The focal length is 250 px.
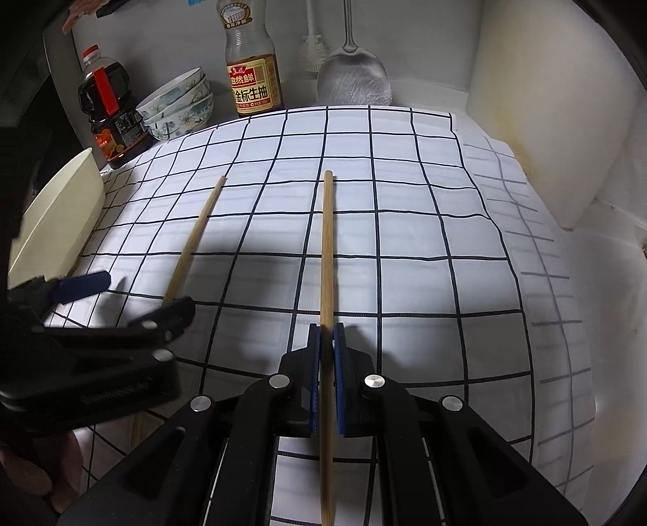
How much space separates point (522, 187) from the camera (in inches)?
7.35

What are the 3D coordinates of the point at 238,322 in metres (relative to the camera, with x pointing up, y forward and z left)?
(-0.027, 0.138, 0.050)

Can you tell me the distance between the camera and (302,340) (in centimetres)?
13.1

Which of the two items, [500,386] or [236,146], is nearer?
[500,386]

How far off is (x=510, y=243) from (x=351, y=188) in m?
0.134

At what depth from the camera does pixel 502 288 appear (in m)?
0.130

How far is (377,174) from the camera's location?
7.81 inches

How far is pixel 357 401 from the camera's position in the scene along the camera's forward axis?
0.238ft

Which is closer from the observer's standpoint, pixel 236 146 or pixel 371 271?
pixel 371 271

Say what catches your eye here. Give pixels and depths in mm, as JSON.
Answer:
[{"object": "checked cloth", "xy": [424, 242], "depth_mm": 155}]

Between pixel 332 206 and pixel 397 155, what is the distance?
0.100 meters

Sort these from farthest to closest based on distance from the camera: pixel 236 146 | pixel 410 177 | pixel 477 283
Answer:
pixel 236 146 > pixel 410 177 > pixel 477 283

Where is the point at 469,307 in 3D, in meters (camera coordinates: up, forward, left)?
(-0.019, 0.129, -0.085)

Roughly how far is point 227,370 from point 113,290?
14.1 cm

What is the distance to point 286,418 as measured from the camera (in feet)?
0.211

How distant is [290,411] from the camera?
0.067 meters

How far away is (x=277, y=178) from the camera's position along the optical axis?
20.7 cm
